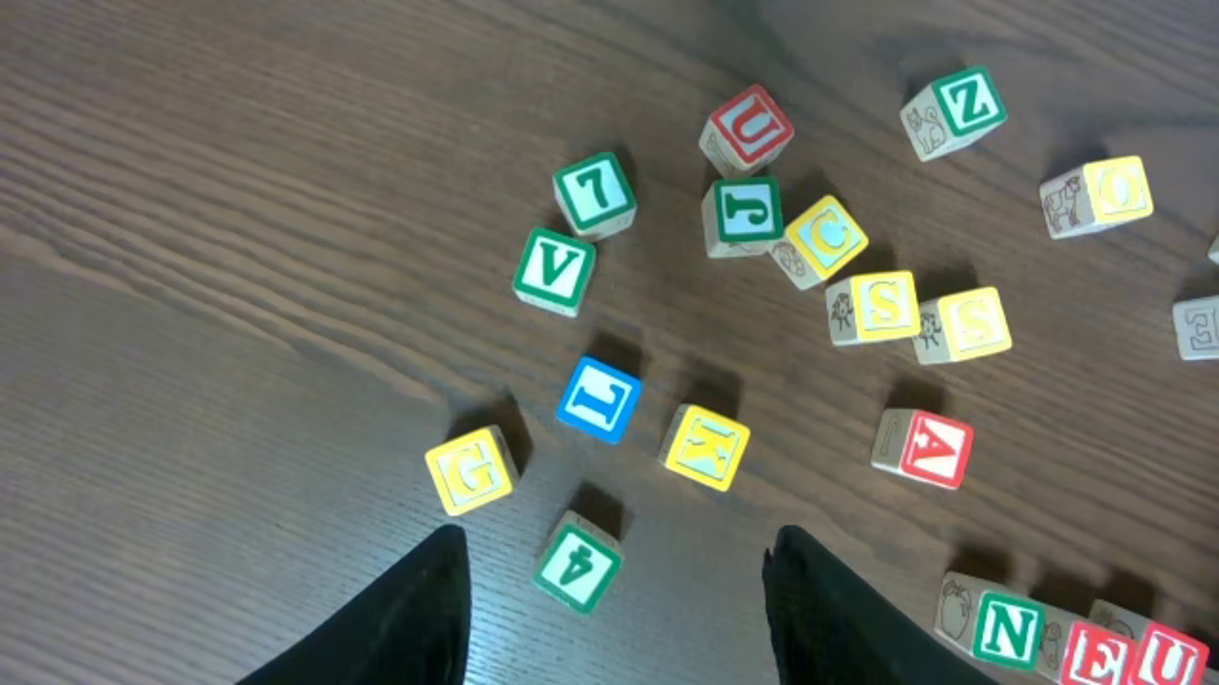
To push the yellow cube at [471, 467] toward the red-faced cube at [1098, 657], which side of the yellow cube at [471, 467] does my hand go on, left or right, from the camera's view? left
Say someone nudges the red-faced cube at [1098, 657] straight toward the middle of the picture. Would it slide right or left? left
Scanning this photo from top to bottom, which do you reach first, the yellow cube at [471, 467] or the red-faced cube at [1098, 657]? the yellow cube
